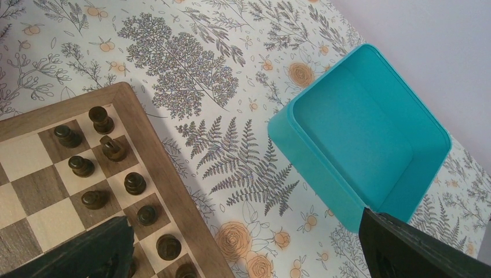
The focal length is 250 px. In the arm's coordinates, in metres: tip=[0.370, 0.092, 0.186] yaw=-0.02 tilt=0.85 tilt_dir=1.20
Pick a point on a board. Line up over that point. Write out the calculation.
Board: pixel (45, 215)
Where the gripper would land: (194, 229)
Gap right in the picture ≈ -0.118 m
Gap up in the picture ≈ 0.010 m
Picture right, in the arm's axes = (cos(yaw), sin(yaw)) = (cos(-0.02), sin(-0.02)) = (1.000, -0.020)
Picture up, in the arm's axes = (-sin(yaw), cos(yaw)) = (0.020, 1.000)
Move = gap right · picture right + gap up · picture up = -0.118 · (1.000, -0.020) + 0.010 · (0.020, 1.000) = (-0.118, 0.012) m
Goal = tip + move = (0.370, 0.092) + (-0.118, 0.012) = (0.252, 0.104) m
Distance to move = √((-0.118)² + 0.012²) = 0.119 m
Already lined up (within 0.02 m)? 0.119 ≥ 0.02, so no
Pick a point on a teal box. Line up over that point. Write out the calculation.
Teal box: pixel (362, 139)
Where the gripper would land: (194, 229)
Gap right in the picture ≈ 0.230 m
Gap up in the picture ≈ 0.122 m
Picture right, in the arm's axes = (cos(yaw), sin(yaw)) = (cos(-0.02), sin(-0.02)) = (1.000, -0.020)
Picture up, in the arm's axes = (-sin(yaw), cos(yaw)) = (0.020, 1.000)
Move = gap right · picture right + gap up · picture up = 0.230 · (1.000, -0.020) + 0.122 · (0.020, 1.000) = (0.232, 0.117) m
Goal = tip + move = (0.370, 0.092) + (0.232, 0.117) = (0.602, 0.209) m
Distance to move = √(0.232² + 0.117²) = 0.260 m
Already lined up (within 0.02 m)? 0.260 ≥ 0.02, so no
